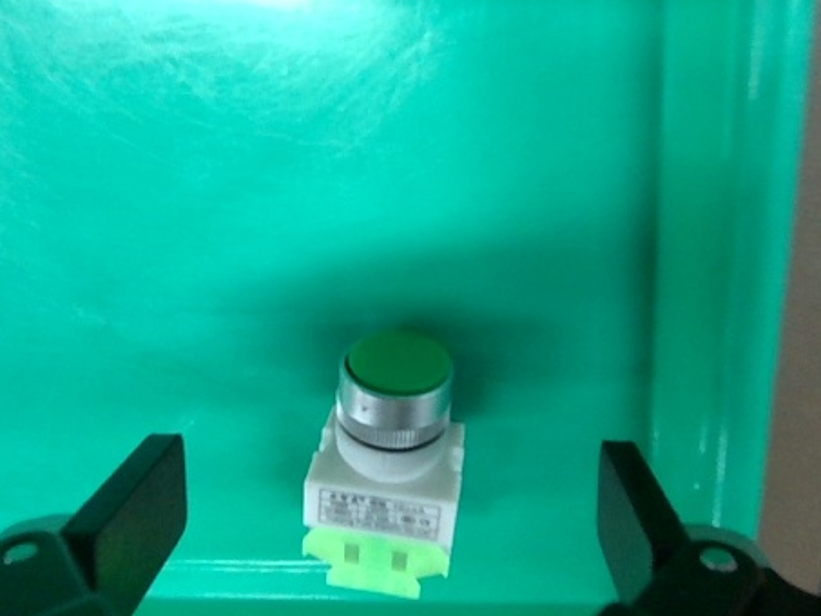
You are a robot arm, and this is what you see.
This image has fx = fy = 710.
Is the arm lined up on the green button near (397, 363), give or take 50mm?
Yep
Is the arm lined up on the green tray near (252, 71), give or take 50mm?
Nope
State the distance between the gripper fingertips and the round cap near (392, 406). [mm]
Around 22mm
